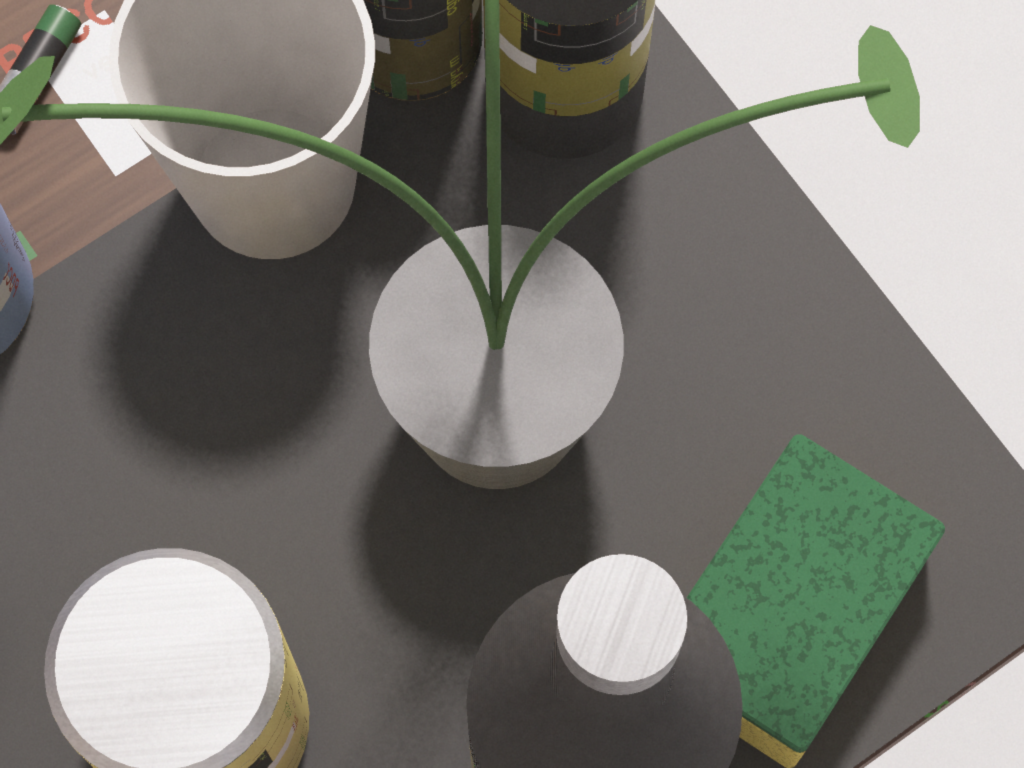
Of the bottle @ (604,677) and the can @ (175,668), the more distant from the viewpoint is the can.
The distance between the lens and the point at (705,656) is 67.5 cm.
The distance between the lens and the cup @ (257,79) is 92.4 cm.
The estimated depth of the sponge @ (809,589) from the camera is 85.3 cm.
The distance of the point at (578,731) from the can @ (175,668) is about 17.7 cm.
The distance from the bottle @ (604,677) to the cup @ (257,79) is 40.4 cm.
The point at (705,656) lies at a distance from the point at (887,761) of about 93.2 cm.
